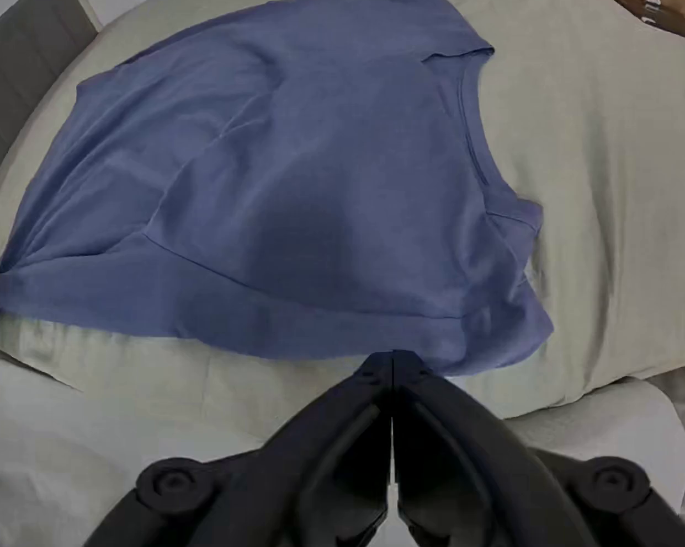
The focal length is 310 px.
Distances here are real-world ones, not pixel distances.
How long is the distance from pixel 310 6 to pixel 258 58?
5.14 inches

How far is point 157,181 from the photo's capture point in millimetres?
233

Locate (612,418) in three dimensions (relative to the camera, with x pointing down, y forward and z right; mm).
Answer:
(88, 117, 141)

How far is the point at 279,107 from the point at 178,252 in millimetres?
138

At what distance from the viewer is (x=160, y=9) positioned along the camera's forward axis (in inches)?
20.94

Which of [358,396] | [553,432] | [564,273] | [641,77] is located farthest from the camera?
[641,77]

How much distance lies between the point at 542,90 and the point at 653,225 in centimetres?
14.4

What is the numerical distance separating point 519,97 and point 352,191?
0.16 m

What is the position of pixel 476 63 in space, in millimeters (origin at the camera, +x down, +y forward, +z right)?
(-184, 215, 114)

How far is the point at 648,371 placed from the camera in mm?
119

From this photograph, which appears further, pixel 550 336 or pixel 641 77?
pixel 641 77

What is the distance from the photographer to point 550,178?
0.542ft

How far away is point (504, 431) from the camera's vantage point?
63mm

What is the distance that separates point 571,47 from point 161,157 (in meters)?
0.43

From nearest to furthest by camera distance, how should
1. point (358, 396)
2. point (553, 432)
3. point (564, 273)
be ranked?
point (358, 396), point (553, 432), point (564, 273)

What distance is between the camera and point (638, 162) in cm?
15.2

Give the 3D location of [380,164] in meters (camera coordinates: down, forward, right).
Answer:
(-0.069, 0.190, 0.023)

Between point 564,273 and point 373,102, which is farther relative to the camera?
point 373,102

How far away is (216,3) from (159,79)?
25.9 cm

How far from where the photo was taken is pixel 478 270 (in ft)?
0.51

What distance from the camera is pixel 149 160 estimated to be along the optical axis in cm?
24.7

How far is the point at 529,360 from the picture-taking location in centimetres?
13.8

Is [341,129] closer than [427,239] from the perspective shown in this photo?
No
